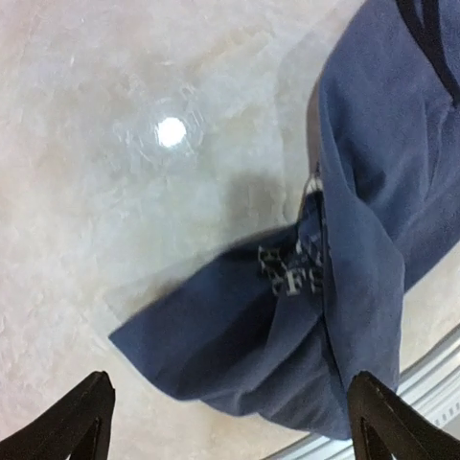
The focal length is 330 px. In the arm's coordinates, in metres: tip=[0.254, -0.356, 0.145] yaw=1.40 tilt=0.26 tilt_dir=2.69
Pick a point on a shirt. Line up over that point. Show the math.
Shirt: at (385, 182)
Going straight down, the gripper lands at: (216, 269)
Gap right in the image ≈ 0.099 m
Gap up in the image ≈ 0.063 m
Image right, in the arm's axes = (cos(yaw), sin(yaw)) = (cos(1.40), sin(1.40)) = (0.170, 0.985)
Image up, in the arm's axes = (-sin(yaw), cos(yaw)) = (-0.985, 0.170)
Move = gap right × image right + gap up × image up = 0.099 × (0.170, 0.985) + 0.063 × (-0.985, 0.170) = (-0.045, 0.108) m
New position = tip + move = (0.254, -0.356) + (-0.045, 0.108) = (0.209, -0.248) m
Length of the move = √((-0.045)² + 0.108²) = 0.117 m
Lined up already (within 0.02 m)? 0.117 ≥ 0.02, so no
